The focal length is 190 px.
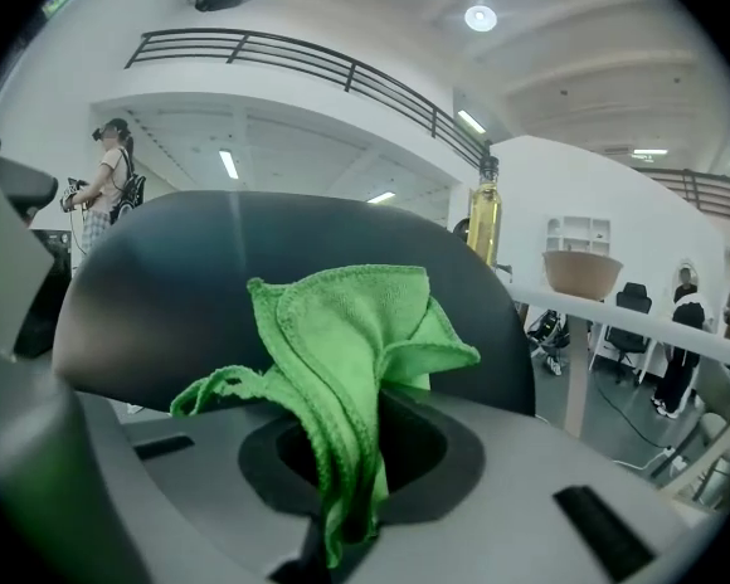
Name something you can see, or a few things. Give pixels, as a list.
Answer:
- green cloth (341, 349)

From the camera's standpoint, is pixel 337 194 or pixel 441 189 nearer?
pixel 441 189

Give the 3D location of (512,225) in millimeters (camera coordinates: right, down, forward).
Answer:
(2398, -1066, 2514)

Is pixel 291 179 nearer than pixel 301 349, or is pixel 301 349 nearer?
pixel 301 349

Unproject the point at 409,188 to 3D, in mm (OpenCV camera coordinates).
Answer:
(942, -2193, 3639)

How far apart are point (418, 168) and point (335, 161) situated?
1.454 m

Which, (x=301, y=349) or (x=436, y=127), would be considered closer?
(x=301, y=349)

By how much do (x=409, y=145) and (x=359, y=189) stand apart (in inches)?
87.46

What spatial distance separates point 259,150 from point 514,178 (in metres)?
4.362

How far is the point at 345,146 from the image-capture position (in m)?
2.457

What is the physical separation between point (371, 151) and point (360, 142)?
210mm

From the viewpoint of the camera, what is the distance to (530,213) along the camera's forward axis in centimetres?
223.4

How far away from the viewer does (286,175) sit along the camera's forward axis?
3.515m

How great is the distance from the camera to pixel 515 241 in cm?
247.1

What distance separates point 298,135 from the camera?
2.187 metres

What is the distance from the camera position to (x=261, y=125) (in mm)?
1888

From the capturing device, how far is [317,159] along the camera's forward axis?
2.865 meters

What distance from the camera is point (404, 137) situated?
1982mm
